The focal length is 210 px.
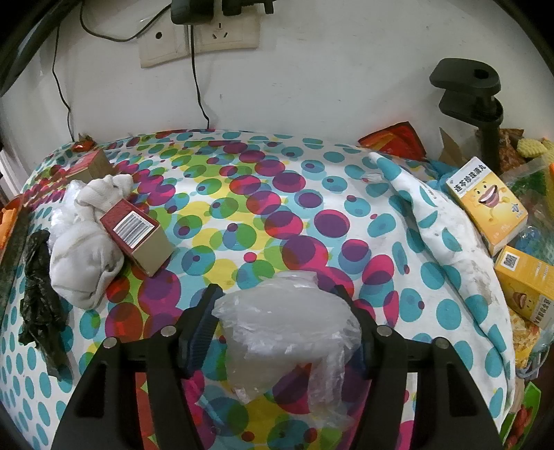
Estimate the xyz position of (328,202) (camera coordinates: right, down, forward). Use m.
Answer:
(0.044, -0.028, 0.175)

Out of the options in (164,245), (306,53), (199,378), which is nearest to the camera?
(199,378)

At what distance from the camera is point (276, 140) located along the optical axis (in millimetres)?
243

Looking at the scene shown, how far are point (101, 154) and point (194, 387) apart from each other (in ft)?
0.841

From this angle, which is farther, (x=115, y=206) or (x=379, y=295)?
(x=115, y=206)

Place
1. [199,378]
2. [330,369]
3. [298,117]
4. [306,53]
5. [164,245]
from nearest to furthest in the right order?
1. [330,369]
2. [199,378]
3. [164,245]
4. [306,53]
5. [298,117]

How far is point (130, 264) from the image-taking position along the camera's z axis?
13.5 cm

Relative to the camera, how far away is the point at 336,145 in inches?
9.42

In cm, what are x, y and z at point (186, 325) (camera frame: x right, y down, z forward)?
(-3.7, 3.7, 7.6)

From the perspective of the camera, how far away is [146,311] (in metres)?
0.114

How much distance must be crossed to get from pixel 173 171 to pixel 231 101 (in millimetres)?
119

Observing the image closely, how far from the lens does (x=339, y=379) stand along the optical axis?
0.070 metres

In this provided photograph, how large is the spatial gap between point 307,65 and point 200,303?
0.249 metres

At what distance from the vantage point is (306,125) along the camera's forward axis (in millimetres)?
243

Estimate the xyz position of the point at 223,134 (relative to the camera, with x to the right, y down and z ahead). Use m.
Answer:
(-0.071, -0.134, 0.255)

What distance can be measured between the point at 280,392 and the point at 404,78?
0.308 meters

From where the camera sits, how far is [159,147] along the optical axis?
0.243 meters

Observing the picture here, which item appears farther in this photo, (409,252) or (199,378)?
(409,252)

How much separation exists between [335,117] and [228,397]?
0.287 metres

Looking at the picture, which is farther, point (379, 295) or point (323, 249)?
point (323, 249)

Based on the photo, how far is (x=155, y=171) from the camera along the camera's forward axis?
0.685ft

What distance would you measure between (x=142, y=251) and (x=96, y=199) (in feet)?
0.259

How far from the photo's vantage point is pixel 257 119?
0.811ft
